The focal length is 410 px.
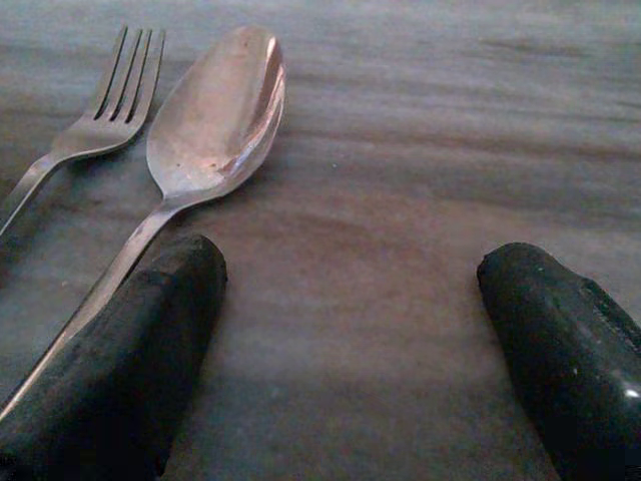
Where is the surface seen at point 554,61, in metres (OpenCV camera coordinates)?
(0.093, -0.069, 0.156)

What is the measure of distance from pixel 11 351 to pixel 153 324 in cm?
4.5

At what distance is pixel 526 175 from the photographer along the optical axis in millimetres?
119

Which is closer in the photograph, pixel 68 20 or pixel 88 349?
pixel 88 349

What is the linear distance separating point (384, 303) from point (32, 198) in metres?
0.096

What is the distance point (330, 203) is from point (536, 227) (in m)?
0.057

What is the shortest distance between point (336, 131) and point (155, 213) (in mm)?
61

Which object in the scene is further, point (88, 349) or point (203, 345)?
point (203, 345)

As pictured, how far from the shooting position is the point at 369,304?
0.096 metres

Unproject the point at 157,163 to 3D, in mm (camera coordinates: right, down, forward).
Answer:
(-47, -21, 116)

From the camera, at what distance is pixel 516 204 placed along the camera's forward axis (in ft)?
0.369

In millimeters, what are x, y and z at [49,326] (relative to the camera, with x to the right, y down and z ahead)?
(-60, 20, 89)

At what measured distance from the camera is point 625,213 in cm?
11.0

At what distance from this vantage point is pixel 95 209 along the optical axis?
111 mm

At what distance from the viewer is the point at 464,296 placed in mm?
97

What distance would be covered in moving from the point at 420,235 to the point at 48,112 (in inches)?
5.00

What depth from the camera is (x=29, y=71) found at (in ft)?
0.481

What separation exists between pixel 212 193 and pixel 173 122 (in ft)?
0.101

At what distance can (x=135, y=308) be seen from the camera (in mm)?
65

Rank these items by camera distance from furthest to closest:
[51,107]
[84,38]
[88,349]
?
[84,38] → [51,107] → [88,349]

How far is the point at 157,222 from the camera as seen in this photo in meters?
0.103

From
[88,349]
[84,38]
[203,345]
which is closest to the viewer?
[88,349]
